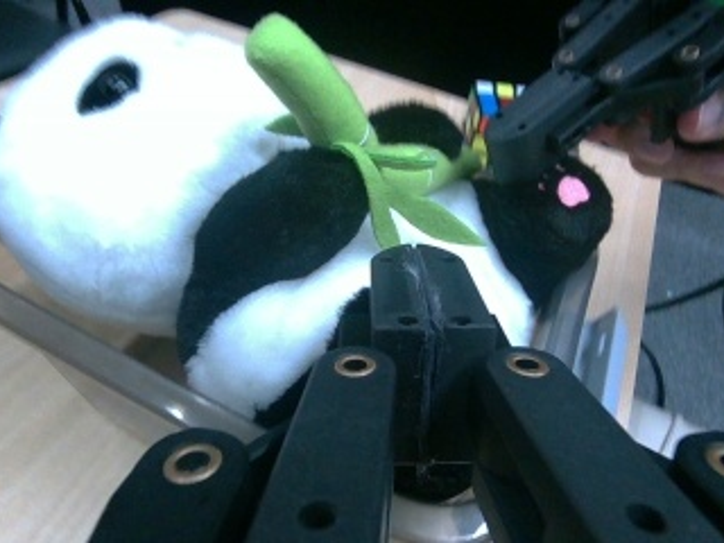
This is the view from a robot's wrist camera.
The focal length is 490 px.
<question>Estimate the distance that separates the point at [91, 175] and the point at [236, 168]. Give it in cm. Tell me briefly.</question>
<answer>Roughly 4.9 centimetres.</answer>
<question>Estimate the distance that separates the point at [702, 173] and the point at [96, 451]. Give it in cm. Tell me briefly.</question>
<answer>Roughly 33.0 centimetres.</answer>
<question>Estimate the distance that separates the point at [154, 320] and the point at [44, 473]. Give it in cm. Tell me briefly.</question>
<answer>Roughly 13.6 centimetres.</answer>
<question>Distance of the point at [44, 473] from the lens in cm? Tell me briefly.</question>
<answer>Estimated at 25.1 centimetres.</answer>
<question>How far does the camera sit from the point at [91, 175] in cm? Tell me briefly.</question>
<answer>Somewhere near 16.8 centimetres.</answer>
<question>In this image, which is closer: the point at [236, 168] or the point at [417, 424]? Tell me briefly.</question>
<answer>Looks like the point at [417, 424].</answer>
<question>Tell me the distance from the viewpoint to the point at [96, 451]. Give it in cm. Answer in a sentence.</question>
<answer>The point at [96, 451] sits about 26.1 centimetres away.</answer>
